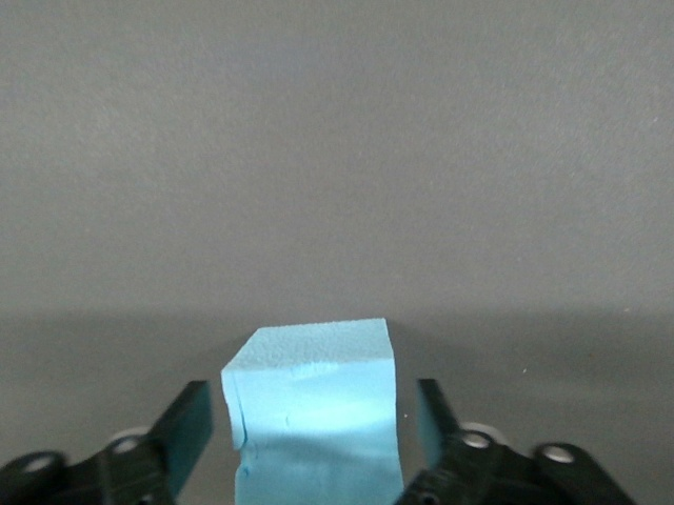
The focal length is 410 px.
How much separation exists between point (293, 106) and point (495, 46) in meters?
0.10

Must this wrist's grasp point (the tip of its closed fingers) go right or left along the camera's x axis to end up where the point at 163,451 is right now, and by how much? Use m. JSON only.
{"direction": "left", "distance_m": 0.040}

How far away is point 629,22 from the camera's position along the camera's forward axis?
0.18 metres

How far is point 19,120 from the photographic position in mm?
189

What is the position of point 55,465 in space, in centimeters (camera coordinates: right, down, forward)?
(-7.2, 5.2, 10.2)

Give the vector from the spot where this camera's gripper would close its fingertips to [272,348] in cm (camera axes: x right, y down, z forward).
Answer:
(-1.7, -2.5, 0.0)

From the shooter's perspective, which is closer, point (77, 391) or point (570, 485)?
point (570, 485)

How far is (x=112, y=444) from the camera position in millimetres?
111

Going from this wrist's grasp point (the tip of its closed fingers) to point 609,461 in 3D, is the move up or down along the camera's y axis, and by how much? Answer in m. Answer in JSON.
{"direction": "down", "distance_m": 0.036}

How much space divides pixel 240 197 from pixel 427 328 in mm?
106

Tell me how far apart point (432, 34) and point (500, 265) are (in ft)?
0.36

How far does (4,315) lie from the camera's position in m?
0.20

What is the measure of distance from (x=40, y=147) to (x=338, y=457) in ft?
0.63

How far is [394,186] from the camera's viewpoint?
18.7 cm

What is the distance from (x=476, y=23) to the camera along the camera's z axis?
0.18 m

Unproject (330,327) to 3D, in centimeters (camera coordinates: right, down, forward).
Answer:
(-0.5, 3.2, 18.7)

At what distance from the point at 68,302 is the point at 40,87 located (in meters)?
0.10

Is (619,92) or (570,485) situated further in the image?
(619,92)

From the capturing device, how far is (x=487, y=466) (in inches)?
3.91

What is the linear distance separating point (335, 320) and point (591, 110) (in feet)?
0.49

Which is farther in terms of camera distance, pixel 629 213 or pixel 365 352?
pixel 629 213

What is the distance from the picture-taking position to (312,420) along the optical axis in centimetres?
14.4

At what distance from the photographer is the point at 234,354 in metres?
0.20

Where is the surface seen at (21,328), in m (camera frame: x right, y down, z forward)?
(-0.154, 0.035, 0.196)

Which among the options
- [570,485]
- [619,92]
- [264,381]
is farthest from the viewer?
[619,92]

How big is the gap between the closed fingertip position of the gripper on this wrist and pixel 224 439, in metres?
0.06

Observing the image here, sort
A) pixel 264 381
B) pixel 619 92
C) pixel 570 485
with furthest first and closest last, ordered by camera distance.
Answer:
pixel 619 92, pixel 264 381, pixel 570 485
